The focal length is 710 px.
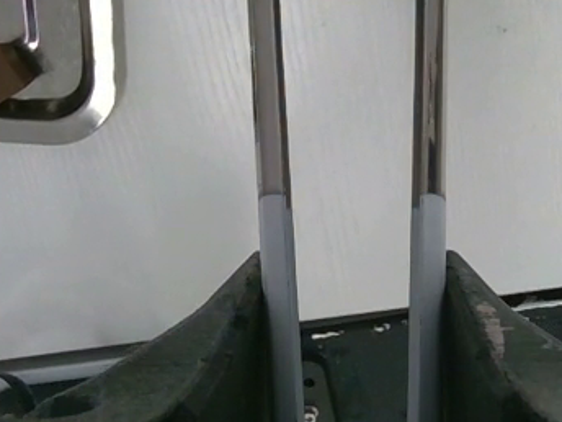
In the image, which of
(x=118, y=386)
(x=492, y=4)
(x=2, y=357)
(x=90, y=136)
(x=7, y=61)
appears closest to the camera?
(x=118, y=386)

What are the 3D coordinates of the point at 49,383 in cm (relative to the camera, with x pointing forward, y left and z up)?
(43.2, 13.2, -9.9)

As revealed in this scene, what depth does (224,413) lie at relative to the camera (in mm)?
86

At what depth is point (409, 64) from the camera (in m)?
0.332

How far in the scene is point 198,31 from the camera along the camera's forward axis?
0.339 m

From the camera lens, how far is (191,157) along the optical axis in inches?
14.42

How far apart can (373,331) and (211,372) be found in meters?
0.317

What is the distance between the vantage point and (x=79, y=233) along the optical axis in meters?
0.392

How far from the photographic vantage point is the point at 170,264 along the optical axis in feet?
1.291

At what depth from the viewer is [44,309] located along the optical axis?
0.415 m

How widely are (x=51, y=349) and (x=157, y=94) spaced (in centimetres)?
16.9

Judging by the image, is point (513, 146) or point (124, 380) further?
point (513, 146)

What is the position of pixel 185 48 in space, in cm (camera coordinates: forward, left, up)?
(34.3, 4.5, 7.8)

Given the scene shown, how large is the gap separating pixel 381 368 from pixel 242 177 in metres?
0.136

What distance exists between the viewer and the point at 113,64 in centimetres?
34.6

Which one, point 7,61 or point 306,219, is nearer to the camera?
point 7,61

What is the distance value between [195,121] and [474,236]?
156 mm

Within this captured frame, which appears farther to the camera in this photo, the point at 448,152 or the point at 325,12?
the point at 448,152

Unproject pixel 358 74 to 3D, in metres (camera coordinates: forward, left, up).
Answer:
(0.337, -0.038, 0.066)

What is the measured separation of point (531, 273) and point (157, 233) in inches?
7.94

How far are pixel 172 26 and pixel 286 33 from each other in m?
0.054

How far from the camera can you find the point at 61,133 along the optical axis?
14.08 inches

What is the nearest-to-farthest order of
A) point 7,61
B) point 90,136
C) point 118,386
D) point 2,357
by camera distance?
point 118,386
point 7,61
point 90,136
point 2,357
